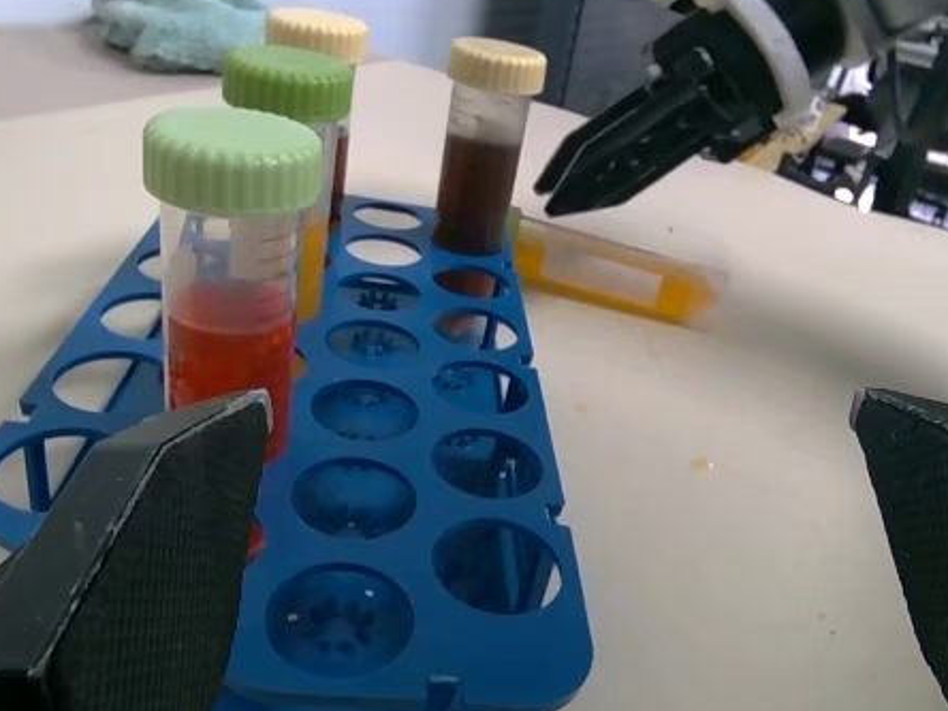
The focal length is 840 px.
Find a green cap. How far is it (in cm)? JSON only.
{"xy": [216, 161], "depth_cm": 15.2}
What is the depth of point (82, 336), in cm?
22.4
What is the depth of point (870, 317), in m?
0.451
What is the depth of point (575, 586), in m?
0.175
